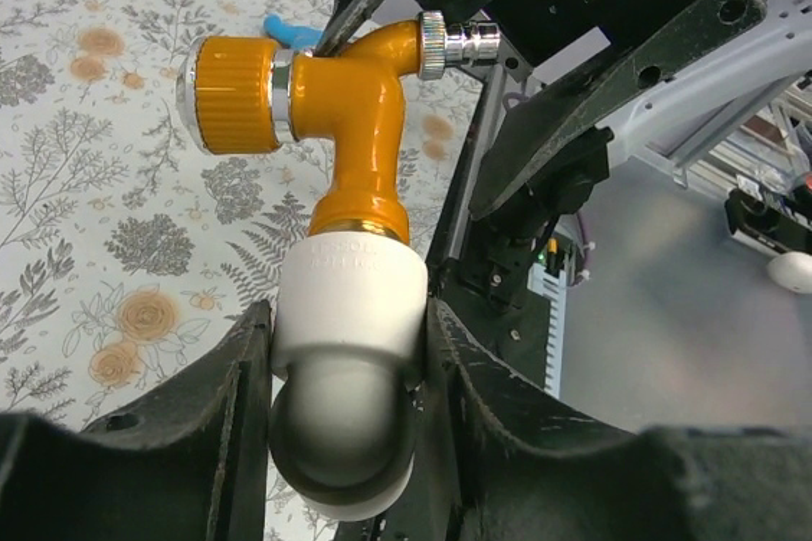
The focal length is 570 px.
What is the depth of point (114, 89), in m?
0.50
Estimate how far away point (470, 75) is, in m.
0.78
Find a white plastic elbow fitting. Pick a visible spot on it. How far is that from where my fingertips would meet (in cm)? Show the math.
Where the fingertips would meet: at (352, 316), depth ≈ 14.9 cm
White plastic elbow fitting: at (346, 351), depth ≈ 11.9 cm
Ahead = object depth - fingertip depth = 11.9 - 14.9 = -3.0 cm
Right of the fingertips ≈ -0.1 cm
Down from the fingertips ≈ 0.4 cm
Total distance = √(ahead² + right² + down²) = √((-3.0)² + (-0.1)² + 0.4²) = 3.0 cm
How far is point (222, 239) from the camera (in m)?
0.45
